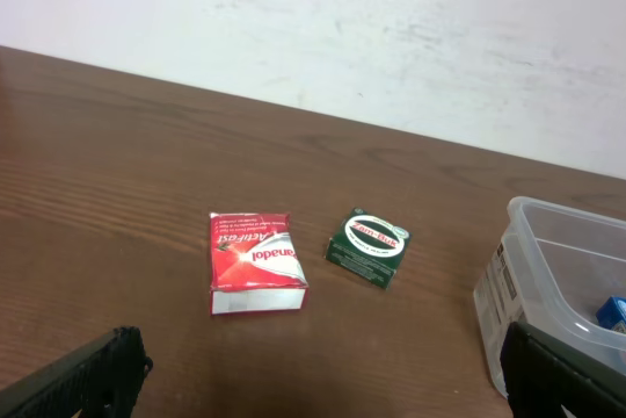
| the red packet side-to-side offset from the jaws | left by 39 mm |
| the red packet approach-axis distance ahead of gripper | 146 mm |
